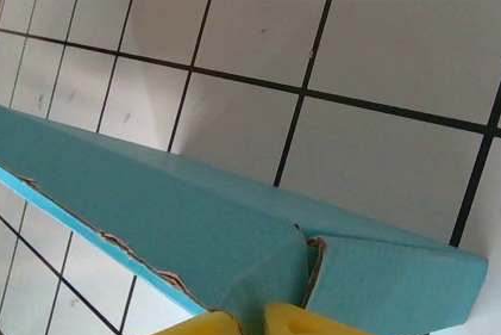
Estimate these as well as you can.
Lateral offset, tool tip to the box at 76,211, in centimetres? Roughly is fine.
left by 4 cm
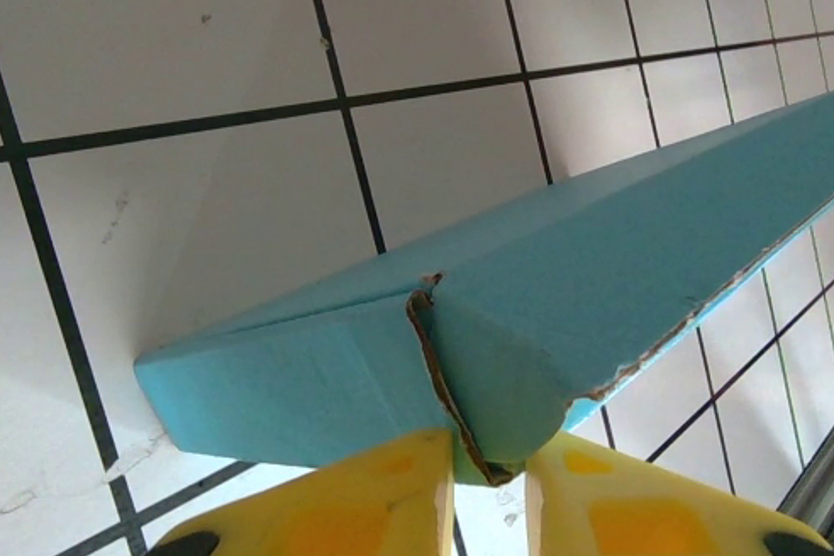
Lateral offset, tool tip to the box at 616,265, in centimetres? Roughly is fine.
right by 2 cm
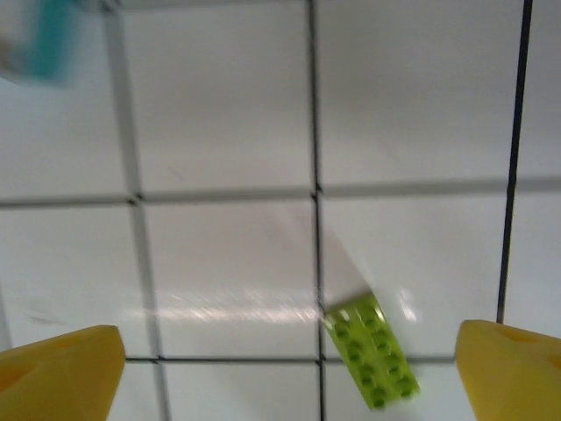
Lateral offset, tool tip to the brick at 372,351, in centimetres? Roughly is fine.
right by 5 cm
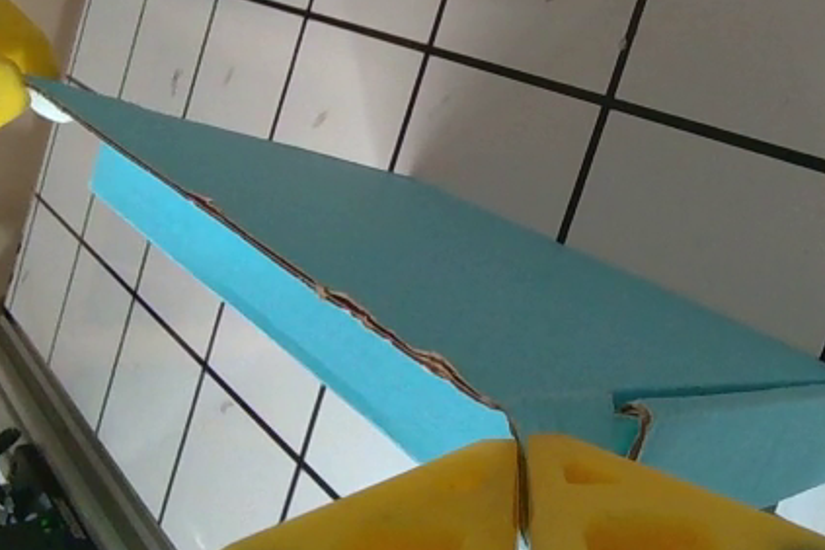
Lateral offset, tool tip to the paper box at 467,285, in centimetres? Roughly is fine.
left by 1 cm
